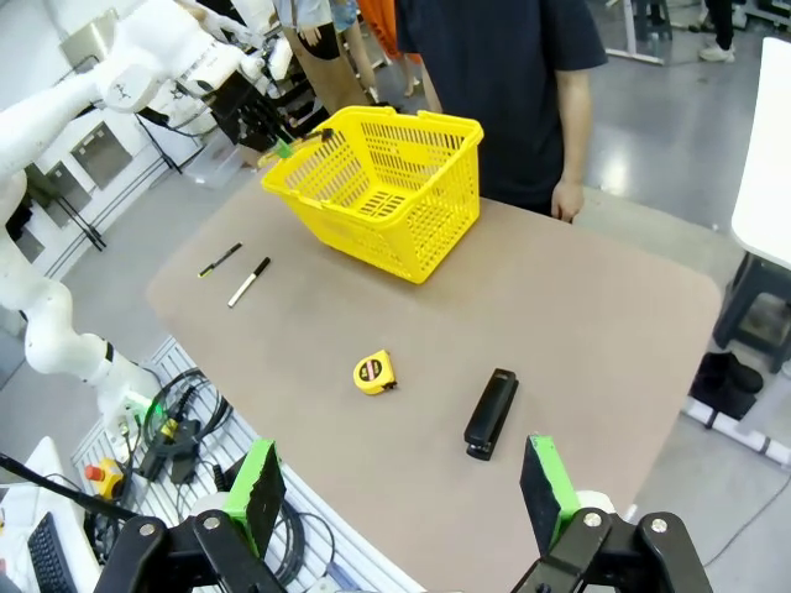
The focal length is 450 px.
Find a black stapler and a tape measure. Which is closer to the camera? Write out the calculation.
Black stapler: at (487, 420), depth ~ 54.4 cm
Tape measure: at (375, 376), depth ~ 65.9 cm
Comparison: 54.4 < 65.9
Answer: black stapler
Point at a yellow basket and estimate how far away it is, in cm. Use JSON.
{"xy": [386, 192], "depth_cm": 94.2}
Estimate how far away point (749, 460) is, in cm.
108.0
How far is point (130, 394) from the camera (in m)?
0.94
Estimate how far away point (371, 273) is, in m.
0.82
